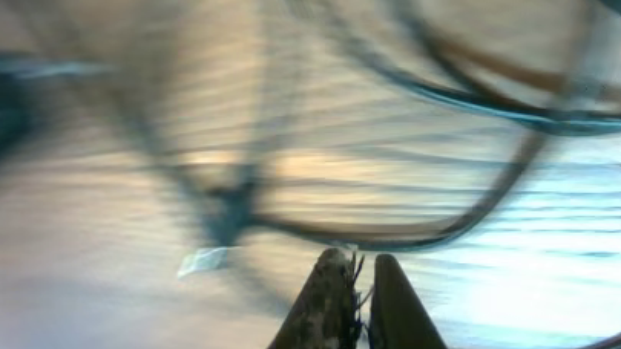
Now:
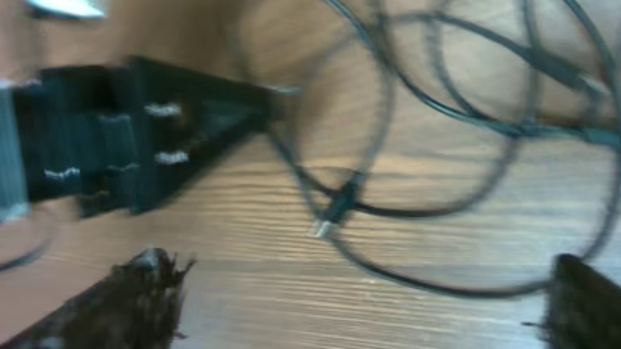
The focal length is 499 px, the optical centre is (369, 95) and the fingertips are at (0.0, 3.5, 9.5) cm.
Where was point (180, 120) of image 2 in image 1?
out of view
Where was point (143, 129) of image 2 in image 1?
out of view
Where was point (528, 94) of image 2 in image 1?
[580, 51]
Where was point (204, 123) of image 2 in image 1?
out of view
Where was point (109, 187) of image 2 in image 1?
out of view
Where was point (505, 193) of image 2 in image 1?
[518, 218]
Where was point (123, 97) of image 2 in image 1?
out of view
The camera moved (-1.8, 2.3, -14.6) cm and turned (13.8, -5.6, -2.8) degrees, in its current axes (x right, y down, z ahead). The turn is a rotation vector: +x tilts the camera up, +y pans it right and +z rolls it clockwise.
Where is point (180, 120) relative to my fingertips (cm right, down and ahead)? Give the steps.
Same point in image 1: out of view, so can't triangulate
Depth ≈ 22.5 cm
Right of the camera = (x - centre x) · depth / focal length = (180 - 369) · 22.5 / 499 = -8.5 cm
Down from the camera = (y - centre y) · depth / focal length = (120 - 95) · 22.5 / 499 = 1.1 cm
From the fingertips = (right, down, depth) - fingertips = (-8.5, 1.1, 22.5) - (0.0, 3.5, 9.5) = (-8.5, -2.4, 13.0) cm
Would closing now pinch that exact spot? no
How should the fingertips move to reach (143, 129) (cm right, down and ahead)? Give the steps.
Same point in image 1: out of view, so can't triangulate
Depth ≈ 20.7 cm
Right of the camera = (x - centre x) · depth / focal length = (143 - 369) · 20.7 / 499 = -9.4 cm
Down from the camera = (y - centre y) · depth / focal length = (129 - 95) · 20.7 / 499 = 1.4 cm
From the fingertips = (right, down, depth) - fingertips = (-9.4, 1.4, 20.7) - (0.0, 3.5, 9.5) = (-9.4, -2.1, 11.2) cm
Would closing now pinch that exact spot? no
